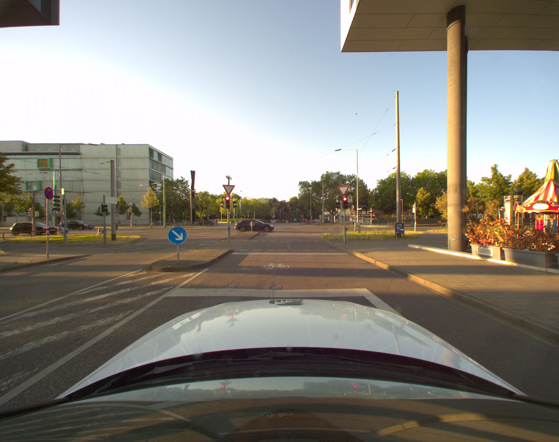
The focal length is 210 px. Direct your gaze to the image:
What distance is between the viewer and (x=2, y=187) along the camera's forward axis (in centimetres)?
2384

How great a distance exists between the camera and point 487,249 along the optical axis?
7058 mm

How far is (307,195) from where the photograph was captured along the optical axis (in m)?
65.9

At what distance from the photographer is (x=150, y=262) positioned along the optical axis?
27.1ft

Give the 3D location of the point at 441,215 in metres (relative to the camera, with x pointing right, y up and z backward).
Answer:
(7.88, 0.22, -10.45)

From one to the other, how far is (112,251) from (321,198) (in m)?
64.0

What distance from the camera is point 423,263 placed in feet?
22.5

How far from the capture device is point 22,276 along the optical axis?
260 inches

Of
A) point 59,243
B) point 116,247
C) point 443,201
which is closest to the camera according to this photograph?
point 443,201

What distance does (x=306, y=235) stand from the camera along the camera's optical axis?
20418 mm

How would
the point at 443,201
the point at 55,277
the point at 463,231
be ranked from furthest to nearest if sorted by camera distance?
the point at 443,201
the point at 463,231
the point at 55,277

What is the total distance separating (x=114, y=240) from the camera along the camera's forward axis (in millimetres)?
16882

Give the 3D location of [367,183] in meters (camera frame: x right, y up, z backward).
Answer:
(23.73, 10.19, -59.22)

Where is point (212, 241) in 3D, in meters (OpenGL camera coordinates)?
(-5.28, -1.62, -15.58)

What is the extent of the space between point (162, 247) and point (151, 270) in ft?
24.4

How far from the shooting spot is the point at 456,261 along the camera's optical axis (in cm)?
694

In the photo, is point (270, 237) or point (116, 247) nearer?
point (116, 247)

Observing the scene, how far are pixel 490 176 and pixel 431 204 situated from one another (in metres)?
19.6

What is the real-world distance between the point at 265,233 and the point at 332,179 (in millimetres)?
45491

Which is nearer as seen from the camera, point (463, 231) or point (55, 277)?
point (55, 277)

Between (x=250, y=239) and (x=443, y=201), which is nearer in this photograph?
(x=443, y=201)

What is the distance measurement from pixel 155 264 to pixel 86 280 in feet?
5.54

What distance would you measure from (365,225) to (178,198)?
59.6 metres
